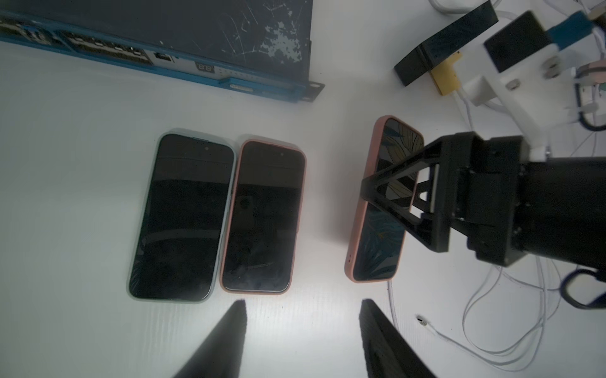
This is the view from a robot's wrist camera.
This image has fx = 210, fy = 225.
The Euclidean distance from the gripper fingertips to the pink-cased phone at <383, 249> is 5.3 inches.
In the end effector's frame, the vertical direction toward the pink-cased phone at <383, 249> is down.
